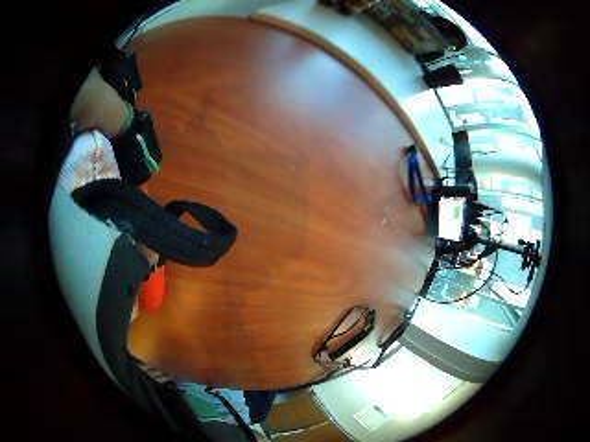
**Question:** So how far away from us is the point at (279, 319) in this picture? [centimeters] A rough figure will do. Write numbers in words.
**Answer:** Fourteen centimetres

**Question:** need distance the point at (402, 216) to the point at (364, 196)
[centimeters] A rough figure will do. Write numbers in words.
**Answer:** Twelve centimetres

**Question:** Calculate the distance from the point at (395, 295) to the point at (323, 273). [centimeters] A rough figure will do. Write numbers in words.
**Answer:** Twenty-five centimetres

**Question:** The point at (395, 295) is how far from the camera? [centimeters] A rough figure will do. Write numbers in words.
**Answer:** Twenty-six centimetres

